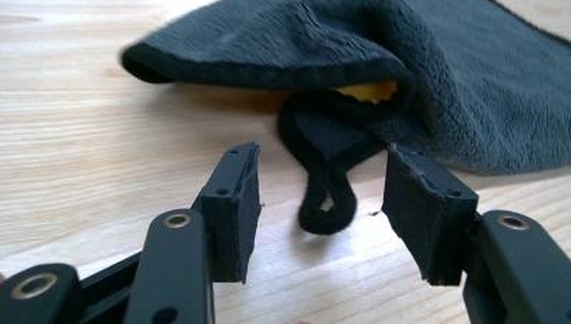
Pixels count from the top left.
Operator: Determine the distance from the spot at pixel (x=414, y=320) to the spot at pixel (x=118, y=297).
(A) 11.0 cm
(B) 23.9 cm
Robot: A
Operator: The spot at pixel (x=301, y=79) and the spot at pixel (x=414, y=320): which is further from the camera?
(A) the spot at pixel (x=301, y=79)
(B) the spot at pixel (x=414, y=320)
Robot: A
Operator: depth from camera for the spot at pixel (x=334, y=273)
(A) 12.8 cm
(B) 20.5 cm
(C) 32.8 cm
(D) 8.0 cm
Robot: A
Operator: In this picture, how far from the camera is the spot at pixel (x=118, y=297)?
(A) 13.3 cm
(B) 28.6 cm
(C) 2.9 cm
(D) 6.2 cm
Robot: D
